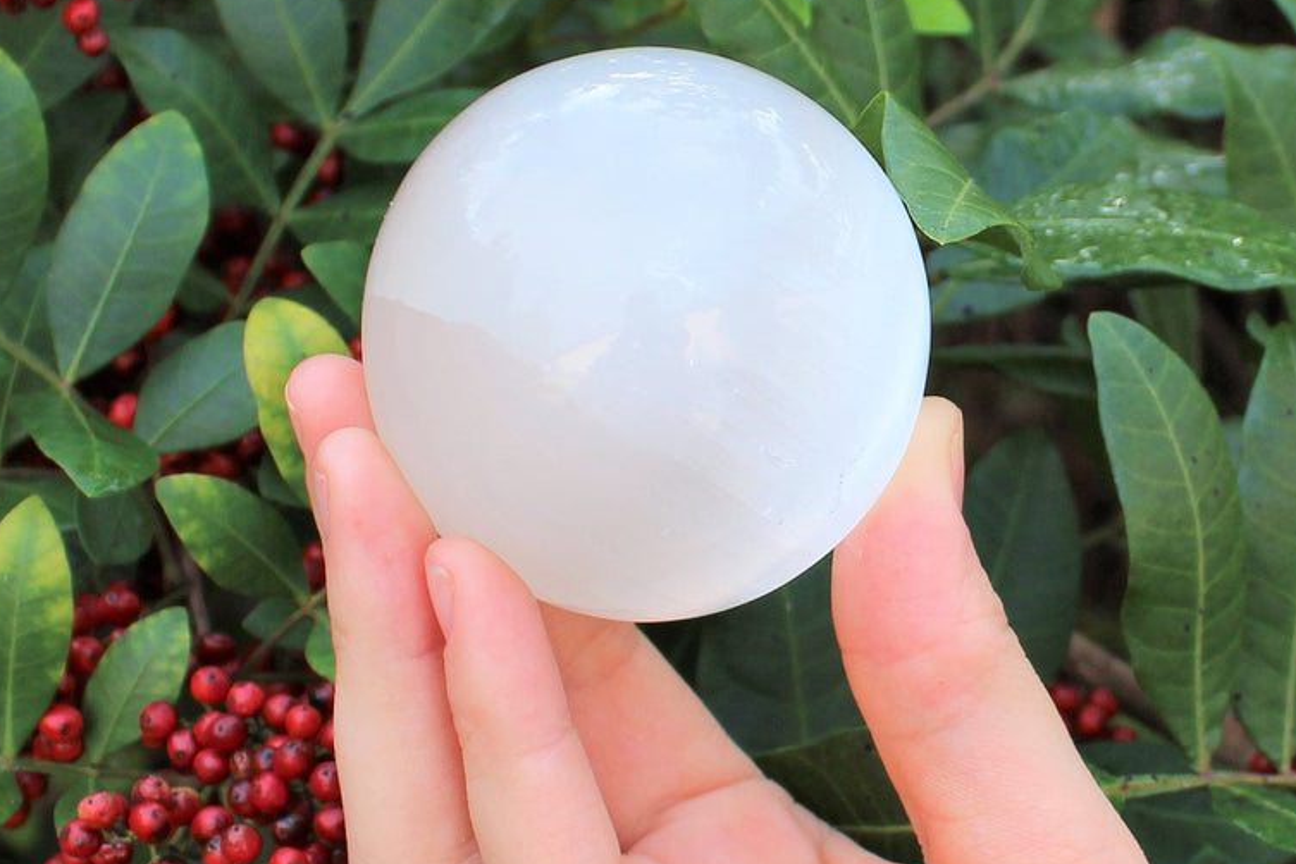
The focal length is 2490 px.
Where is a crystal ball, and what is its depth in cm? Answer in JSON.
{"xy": [646, 333], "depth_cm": 27.2}
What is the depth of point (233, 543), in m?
0.33
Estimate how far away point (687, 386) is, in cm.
27.4
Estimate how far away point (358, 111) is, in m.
0.36
